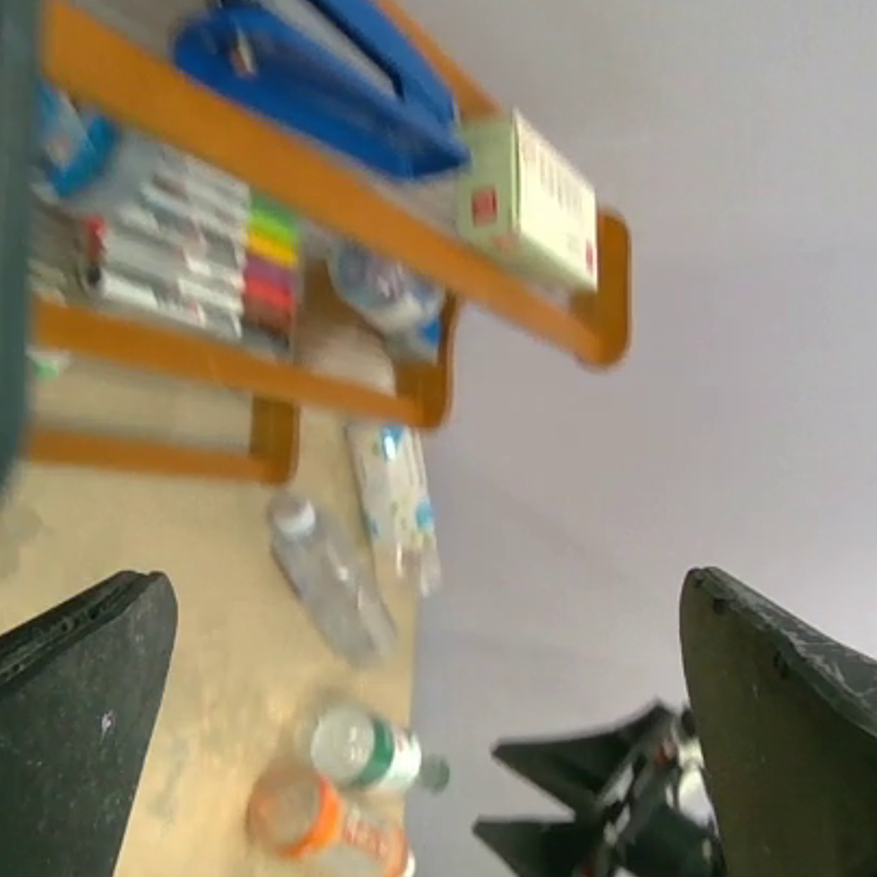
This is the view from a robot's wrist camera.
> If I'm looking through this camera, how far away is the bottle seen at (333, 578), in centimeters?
Close to 81.8 centimeters.
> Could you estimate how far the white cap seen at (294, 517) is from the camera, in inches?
29.4 inches from the camera.
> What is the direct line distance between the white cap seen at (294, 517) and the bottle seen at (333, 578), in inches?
I'd say 3.8 inches.
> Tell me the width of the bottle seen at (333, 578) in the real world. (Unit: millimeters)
Close to 66 millimeters.
